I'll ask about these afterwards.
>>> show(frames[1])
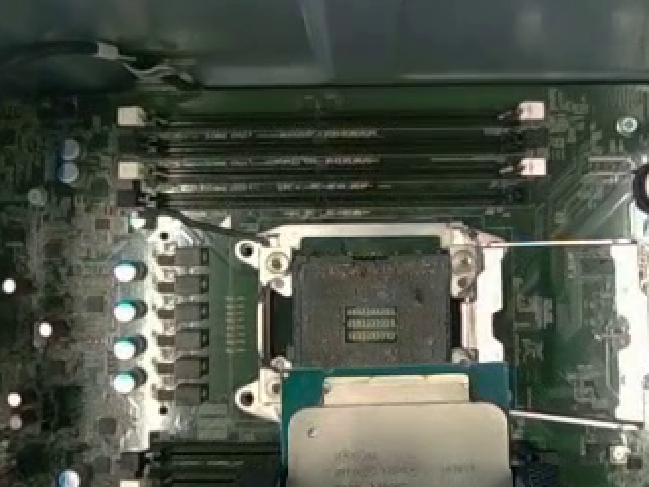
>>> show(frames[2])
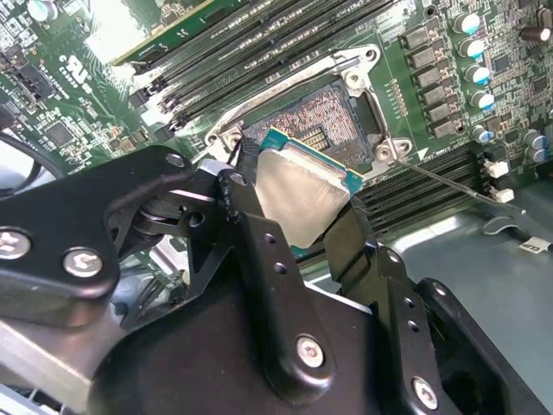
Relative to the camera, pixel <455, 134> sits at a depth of 0.194 m.
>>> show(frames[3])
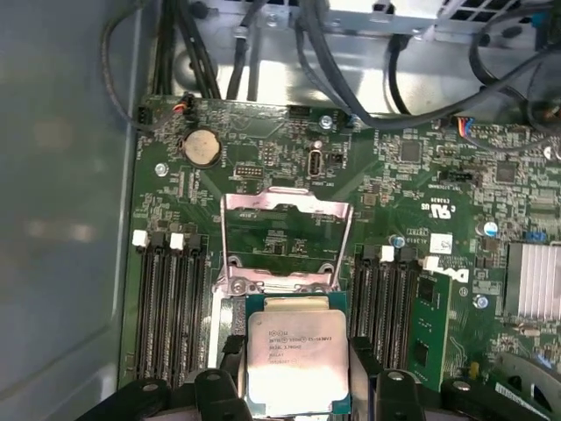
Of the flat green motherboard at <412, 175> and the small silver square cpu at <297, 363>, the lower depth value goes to the small silver square cpu.
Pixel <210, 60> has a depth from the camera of 0.222 m.
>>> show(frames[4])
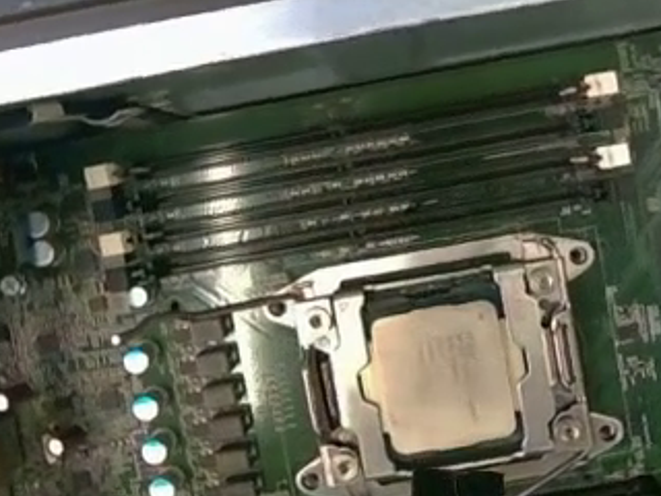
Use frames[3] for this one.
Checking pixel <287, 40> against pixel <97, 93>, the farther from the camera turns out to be pixel <287, 40>.
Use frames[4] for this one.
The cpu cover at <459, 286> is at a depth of 0.248 m.
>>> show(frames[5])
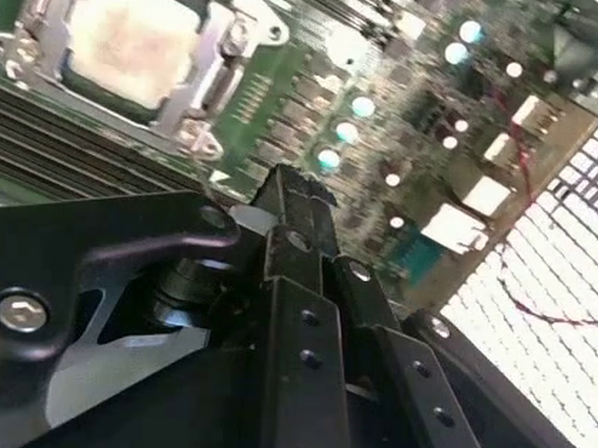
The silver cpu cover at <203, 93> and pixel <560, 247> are 0.146 m apart.
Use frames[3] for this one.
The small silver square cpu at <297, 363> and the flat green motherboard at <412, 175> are 0.126 m apart.
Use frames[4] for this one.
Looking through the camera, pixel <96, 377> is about 0.269 m away.
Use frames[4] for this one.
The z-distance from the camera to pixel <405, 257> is 0.251 m.
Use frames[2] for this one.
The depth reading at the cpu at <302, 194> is 0.143 m.
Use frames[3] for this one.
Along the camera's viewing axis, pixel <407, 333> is 0.200 m out.
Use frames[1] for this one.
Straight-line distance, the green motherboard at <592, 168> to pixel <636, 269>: 0.059 m.
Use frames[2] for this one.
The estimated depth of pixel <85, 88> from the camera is 0.178 m.
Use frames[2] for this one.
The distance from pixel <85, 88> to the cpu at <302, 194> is 0.129 m.
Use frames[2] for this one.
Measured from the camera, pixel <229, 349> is 0.062 m away.
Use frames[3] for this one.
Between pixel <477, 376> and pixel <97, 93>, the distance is 0.249 m.
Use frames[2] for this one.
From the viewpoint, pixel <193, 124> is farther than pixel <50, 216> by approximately 0.124 m.
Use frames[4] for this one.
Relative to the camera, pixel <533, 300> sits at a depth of 0.243 m.
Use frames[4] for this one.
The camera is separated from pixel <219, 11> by 0.103 m.
